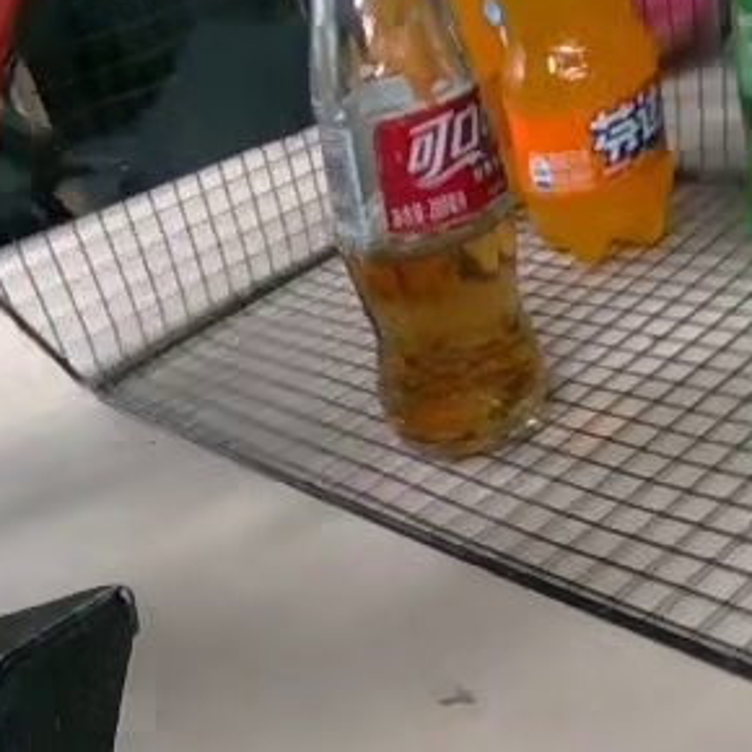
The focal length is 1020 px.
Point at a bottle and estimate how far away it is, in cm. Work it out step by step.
Pixel: (579, 58)
Endpoints: (504, 89), (656, 67)
Size in the image = sqrt((656 - 504)**2 + (89 - 67)**2) = 154 px
Real size ~ 5.7 cm
Distance from the camera = focal length * real size / size in the image = 1020 * 5.7 / 154 = 37.8 cm
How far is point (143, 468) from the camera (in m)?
0.39
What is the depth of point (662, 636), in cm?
24.2
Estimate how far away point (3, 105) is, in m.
0.19
